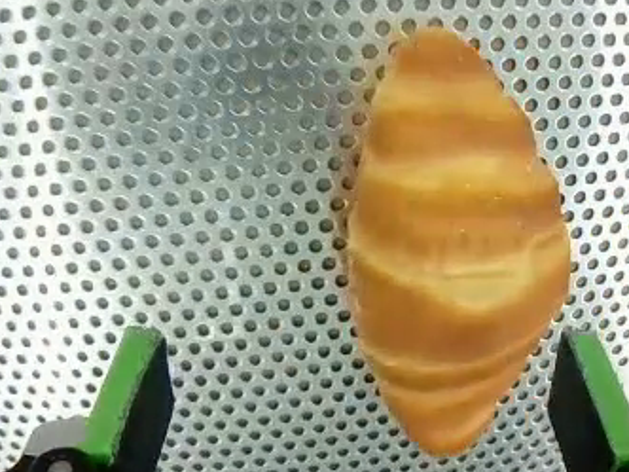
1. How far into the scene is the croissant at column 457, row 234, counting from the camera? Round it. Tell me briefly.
Close to 0.18 meters.
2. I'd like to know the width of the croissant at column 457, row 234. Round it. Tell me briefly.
Roughly 0.06 meters.
